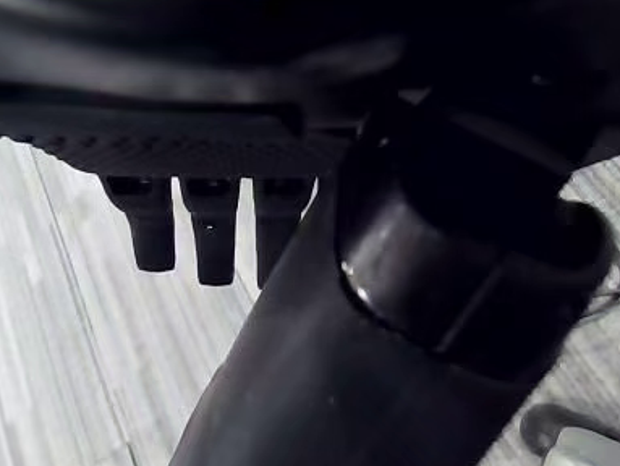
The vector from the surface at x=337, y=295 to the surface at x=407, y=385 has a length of 14 millimeters.
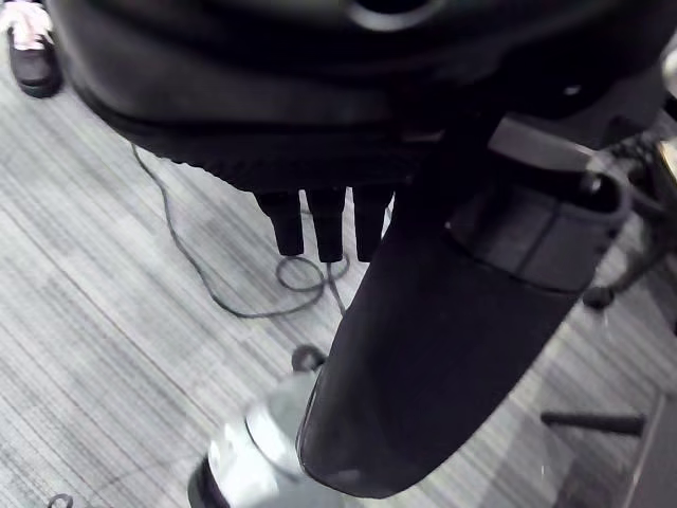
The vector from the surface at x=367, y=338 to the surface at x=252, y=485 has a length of 193 millimeters.
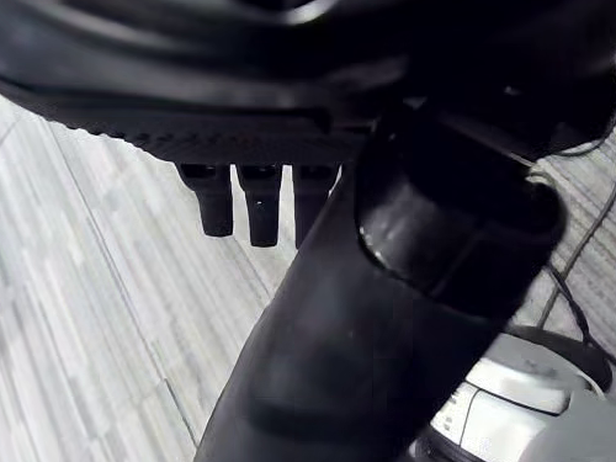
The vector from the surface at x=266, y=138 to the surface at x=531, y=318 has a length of 569 millimeters.
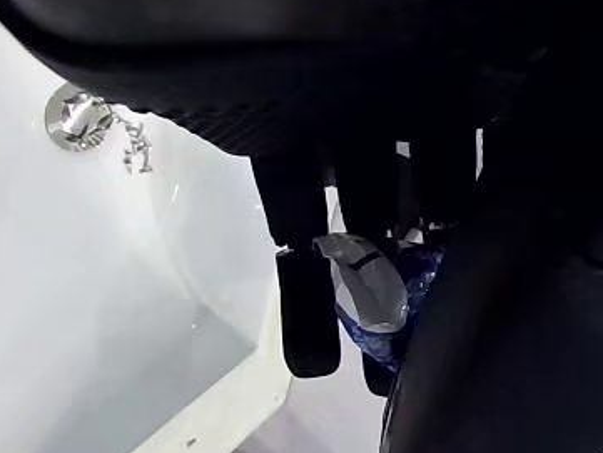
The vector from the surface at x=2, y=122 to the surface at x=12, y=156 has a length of 26 millimeters.
